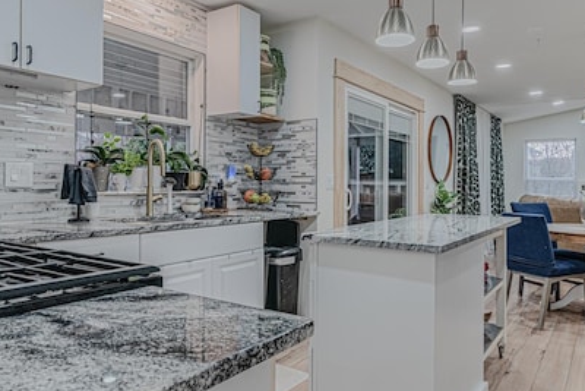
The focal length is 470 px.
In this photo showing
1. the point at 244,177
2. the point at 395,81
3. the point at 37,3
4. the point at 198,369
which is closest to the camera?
the point at 198,369

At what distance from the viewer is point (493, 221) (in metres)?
2.75

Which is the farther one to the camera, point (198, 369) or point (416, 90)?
point (416, 90)

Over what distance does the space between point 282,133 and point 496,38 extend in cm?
224

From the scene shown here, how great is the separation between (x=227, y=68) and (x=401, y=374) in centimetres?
251

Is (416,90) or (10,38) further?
(416,90)

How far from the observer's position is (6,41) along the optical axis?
7.27 feet

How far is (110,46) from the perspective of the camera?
3.13m

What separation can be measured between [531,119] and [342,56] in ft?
22.3

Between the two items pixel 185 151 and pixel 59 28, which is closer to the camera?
pixel 59 28

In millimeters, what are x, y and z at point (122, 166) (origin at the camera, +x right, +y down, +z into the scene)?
(-1050, -184, 2969)

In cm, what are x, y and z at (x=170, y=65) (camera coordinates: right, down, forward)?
(-91, -98, 356)

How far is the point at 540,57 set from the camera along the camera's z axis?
4931mm

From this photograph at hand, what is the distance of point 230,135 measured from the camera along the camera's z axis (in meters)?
3.86

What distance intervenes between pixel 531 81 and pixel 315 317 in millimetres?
5351

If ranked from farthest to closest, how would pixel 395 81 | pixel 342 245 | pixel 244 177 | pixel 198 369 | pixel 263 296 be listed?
pixel 395 81
pixel 244 177
pixel 263 296
pixel 342 245
pixel 198 369

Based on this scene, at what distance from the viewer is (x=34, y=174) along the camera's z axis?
8.59ft

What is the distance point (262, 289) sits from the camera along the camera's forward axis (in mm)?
3214

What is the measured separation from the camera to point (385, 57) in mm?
4930

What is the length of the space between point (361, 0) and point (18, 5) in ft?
7.37

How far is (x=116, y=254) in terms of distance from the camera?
2.27 metres

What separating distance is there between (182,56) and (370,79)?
1.89 m

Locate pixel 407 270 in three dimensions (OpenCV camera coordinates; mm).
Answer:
(451, 290, 1838)
